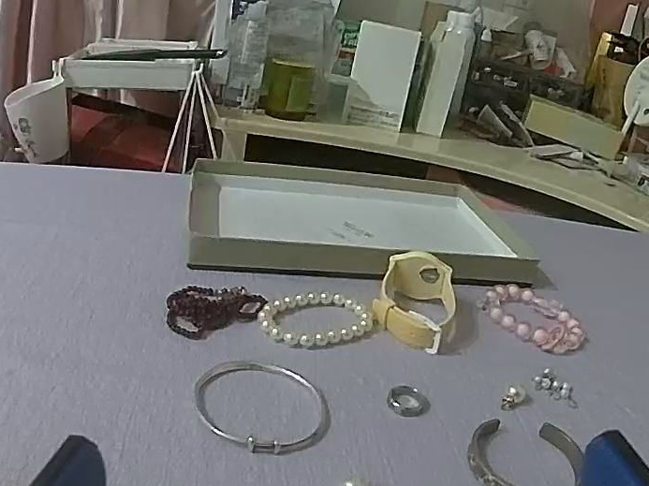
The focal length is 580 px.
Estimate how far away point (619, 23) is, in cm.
132.3
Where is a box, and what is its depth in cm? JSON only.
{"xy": [253, 217], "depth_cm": 52.2}
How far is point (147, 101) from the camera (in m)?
1.049
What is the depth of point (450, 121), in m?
1.182
